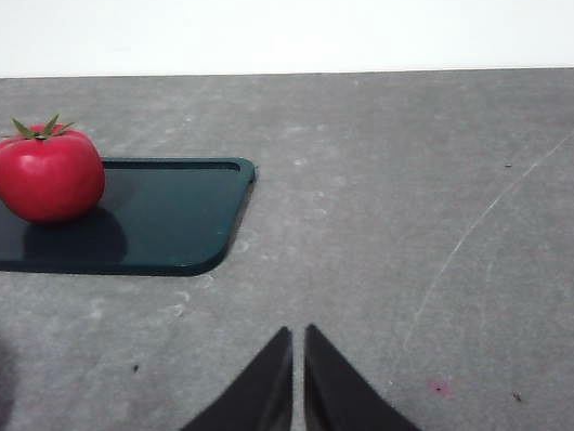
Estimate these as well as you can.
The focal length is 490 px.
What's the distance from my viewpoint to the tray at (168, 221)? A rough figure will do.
Somewhere near 15 in.
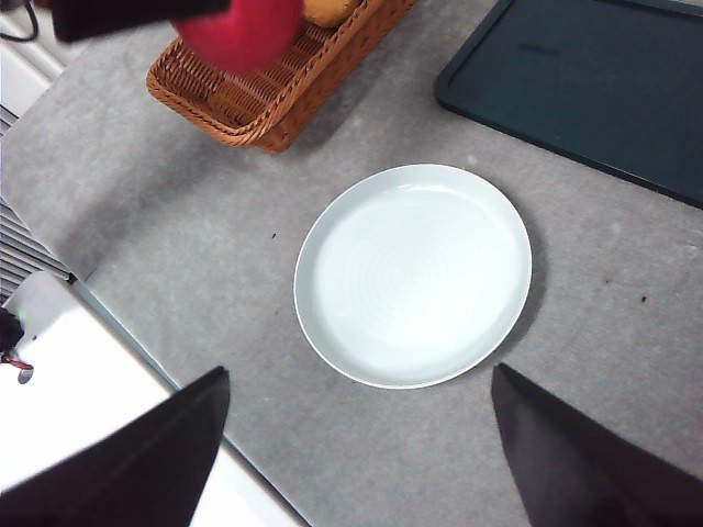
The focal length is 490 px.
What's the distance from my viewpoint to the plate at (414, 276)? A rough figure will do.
Somewhere near 15 in.
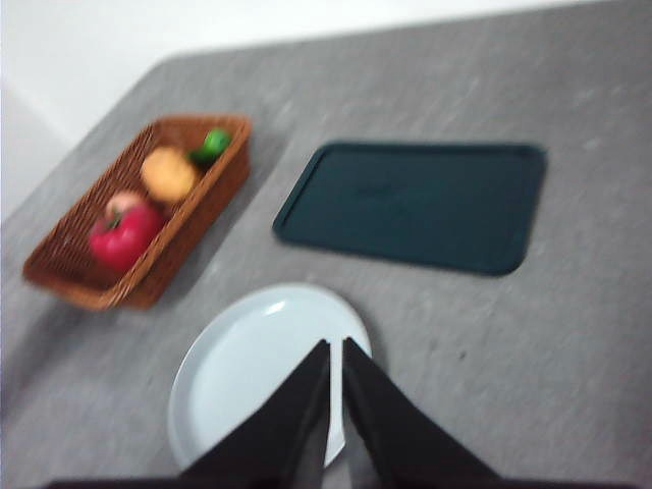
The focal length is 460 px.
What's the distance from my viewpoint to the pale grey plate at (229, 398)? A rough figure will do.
Somewhere near 16 in.
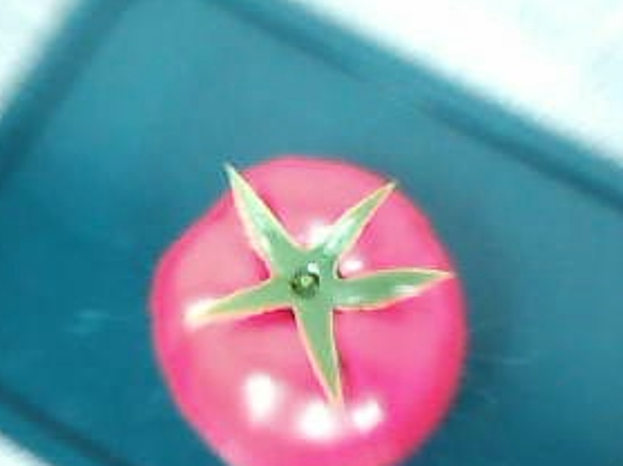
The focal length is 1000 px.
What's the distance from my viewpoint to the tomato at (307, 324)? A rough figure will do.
Somewhere near 9 in.
